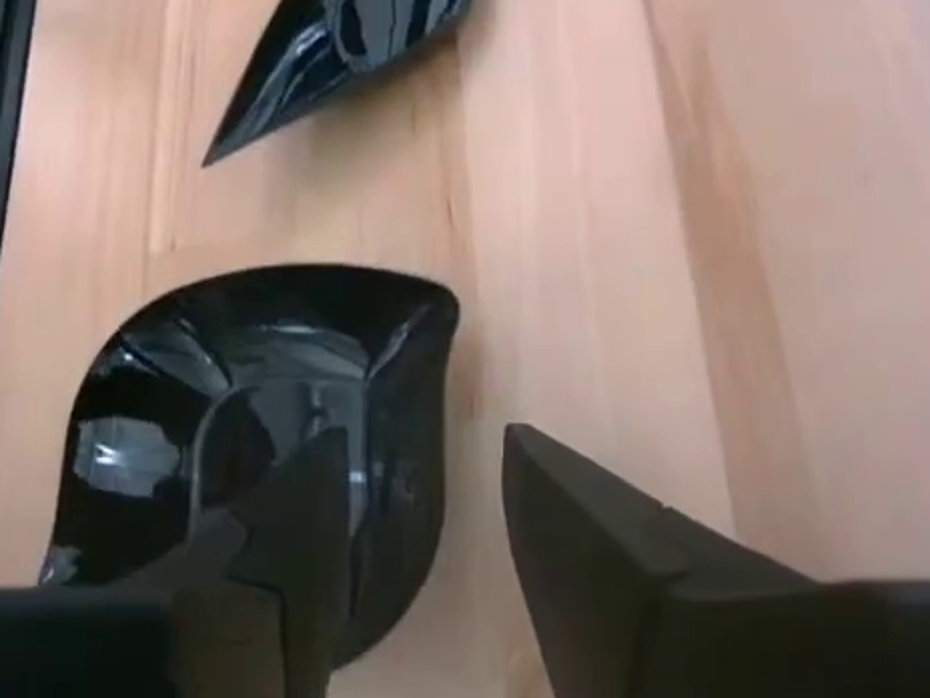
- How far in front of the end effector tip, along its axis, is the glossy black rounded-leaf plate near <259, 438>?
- Estimated 0.8 in.
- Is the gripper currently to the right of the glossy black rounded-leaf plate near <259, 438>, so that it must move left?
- yes
